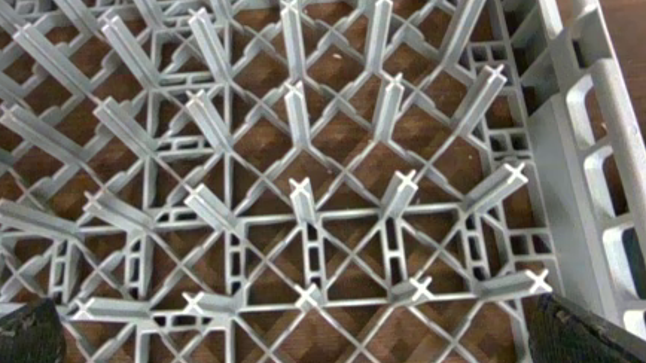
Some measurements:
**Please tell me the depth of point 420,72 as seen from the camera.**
The camera sees point 420,72 at a depth of 35.3 cm.

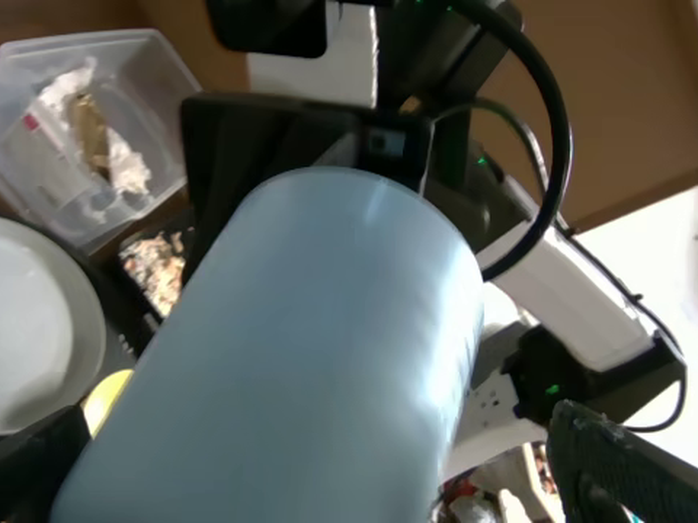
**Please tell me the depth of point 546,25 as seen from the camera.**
The camera sees point 546,25 at a depth of 74.2 cm.

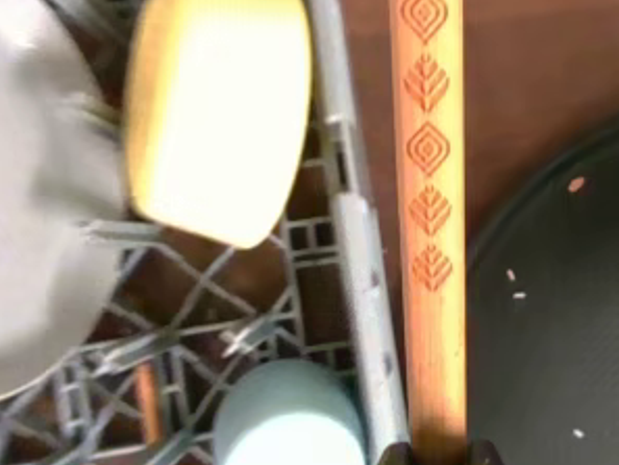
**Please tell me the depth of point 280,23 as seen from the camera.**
The camera sees point 280,23 at a depth of 26.2 cm.

